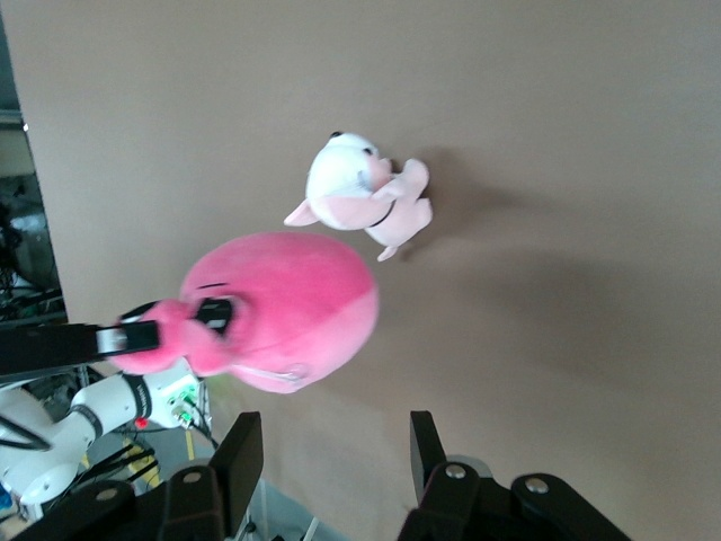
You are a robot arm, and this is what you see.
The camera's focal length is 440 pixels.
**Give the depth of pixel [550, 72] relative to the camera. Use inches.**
19

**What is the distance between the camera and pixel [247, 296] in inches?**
12

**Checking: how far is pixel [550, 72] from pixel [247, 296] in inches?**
16

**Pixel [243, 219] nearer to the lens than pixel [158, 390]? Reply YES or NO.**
YES.

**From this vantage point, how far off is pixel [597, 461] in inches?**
22

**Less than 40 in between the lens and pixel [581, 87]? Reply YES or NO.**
YES.

